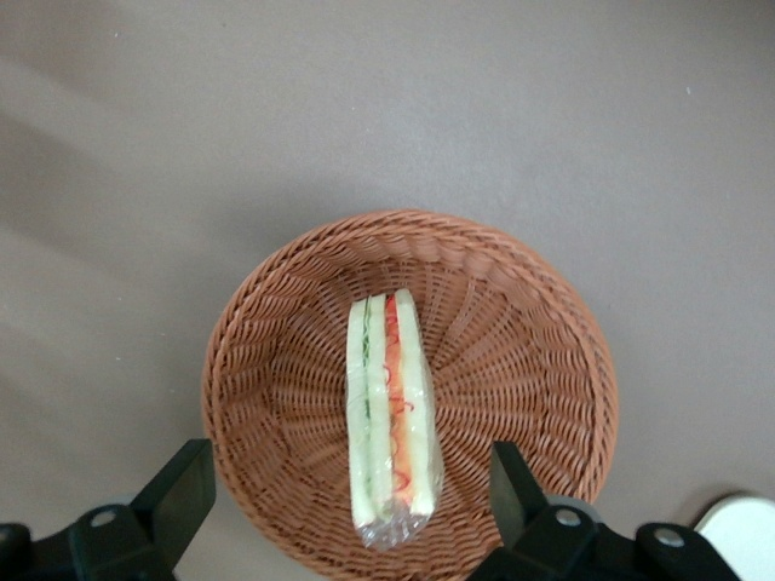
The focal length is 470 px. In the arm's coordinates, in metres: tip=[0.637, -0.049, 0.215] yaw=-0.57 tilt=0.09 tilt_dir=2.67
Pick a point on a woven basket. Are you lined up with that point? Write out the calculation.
Woven basket: pixel (521, 327)
Going straight down, the gripper lands at: (390, 337)
Offset right in the image ≈ 0.095 m
Offset up in the image ≈ -0.006 m (measured parallel to the ground, though from here the point appears above the landing spot)
Image right, in the arm's axes = (cos(yaw), sin(yaw)) = (cos(-0.57), sin(-0.57)) = (0.842, -0.540)
Image up, in the arm's axes = (-sin(yaw), cos(yaw)) = (0.540, 0.842)
Move = offset right × image right + offset up × image up = 0.095 × (0.842, -0.540) + (-0.006) × (0.540, 0.842) = (0.077, -0.056) m
Goal = tip + move = (0.637, -0.049) + (0.077, -0.056) = (0.714, -0.105) m
Distance to move = √(0.077² + (-0.056)²) = 0.095 m
Lined up (within 0.02 m)? 0.095 ≥ 0.02, so no
